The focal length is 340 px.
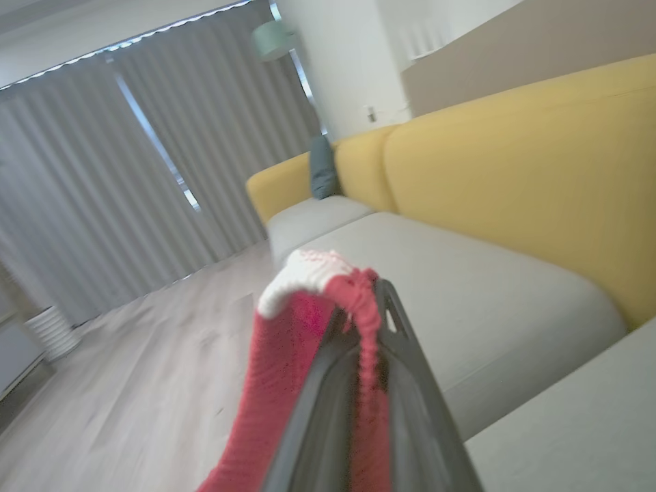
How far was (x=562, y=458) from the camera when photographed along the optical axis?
1.002 feet

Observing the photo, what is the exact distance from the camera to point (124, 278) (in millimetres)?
3502

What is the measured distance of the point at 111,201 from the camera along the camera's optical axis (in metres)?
3.348

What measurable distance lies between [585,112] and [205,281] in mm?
3061

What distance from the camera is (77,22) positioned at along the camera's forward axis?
2978 mm

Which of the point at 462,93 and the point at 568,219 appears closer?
the point at 568,219

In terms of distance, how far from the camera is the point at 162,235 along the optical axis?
3497mm

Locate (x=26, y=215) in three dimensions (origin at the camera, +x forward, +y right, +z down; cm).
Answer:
(323.6, -271.4, -27.3)

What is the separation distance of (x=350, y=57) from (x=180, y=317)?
2.094 m

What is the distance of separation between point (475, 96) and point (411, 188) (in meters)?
0.411

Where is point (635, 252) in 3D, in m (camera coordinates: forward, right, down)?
(0.518, 0.540, 0.010)

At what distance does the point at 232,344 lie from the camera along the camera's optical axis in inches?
68.18

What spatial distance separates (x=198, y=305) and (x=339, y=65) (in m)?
1.989

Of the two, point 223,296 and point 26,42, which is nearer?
point 223,296

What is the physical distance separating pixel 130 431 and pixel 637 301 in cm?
175.1

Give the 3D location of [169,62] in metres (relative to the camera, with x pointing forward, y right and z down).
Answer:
(3.230, -1.430, -1.672)

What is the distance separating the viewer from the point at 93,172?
3.273m

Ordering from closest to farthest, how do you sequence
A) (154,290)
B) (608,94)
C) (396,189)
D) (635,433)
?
(635,433), (608,94), (396,189), (154,290)

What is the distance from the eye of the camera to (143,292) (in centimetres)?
356.7

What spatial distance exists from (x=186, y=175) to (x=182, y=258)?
2.721 ft

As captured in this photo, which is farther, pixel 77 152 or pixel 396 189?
pixel 77 152

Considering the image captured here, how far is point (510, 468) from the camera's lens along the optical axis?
324 mm

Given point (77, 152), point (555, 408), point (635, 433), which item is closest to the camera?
point (635, 433)
